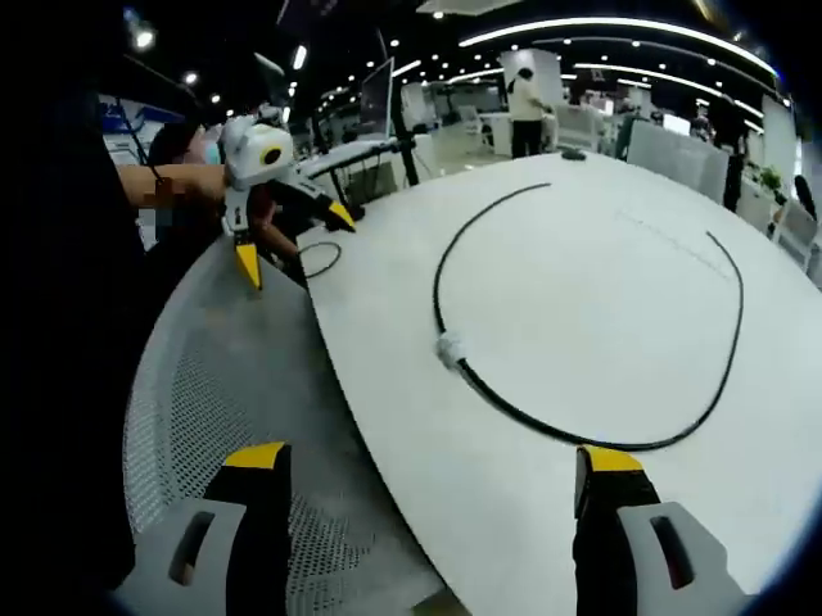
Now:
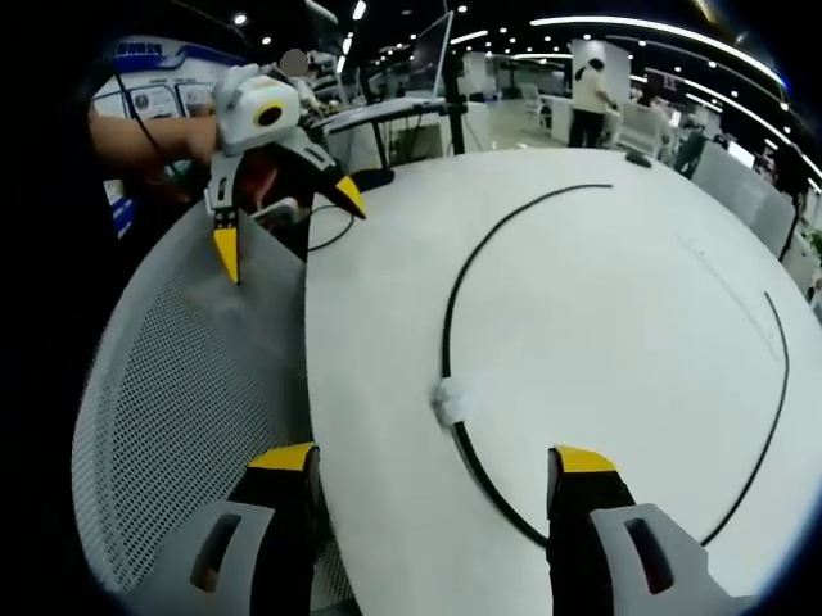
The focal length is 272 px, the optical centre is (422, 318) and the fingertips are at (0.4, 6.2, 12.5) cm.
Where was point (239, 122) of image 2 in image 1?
[246, 162]
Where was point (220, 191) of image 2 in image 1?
[236, 217]
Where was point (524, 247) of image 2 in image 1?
[484, 248]
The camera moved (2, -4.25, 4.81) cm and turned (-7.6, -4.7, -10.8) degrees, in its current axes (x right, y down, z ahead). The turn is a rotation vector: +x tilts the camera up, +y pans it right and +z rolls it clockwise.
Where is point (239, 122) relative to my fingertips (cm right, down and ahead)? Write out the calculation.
In image 1: (246, 162)
Lens distortion: too large to triangulate
Depth ≈ 13.8 cm
Right of the camera ≈ -14.9 cm
Down from the camera ≈ -16.0 cm
Offset = (right, down, depth) − fingertips = (-14.9, -16.0, 13.8) − (0.4, 6.2, 12.5) = (-15.3, -22.2, 1.3) cm
Between the fingers? no
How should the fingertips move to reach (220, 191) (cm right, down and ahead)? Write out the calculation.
In image 1: (236, 217)
Lens distortion: too large to triangulate
Depth ≈ 16.9 cm
Right of the camera ≈ -17.7 cm
Down from the camera ≈ -11.1 cm
Offset = (right, down, depth) − fingertips = (-17.7, -11.1, 16.9) − (0.4, 6.2, 12.5) = (-18.1, -17.3, 4.4) cm
Between the fingers? no
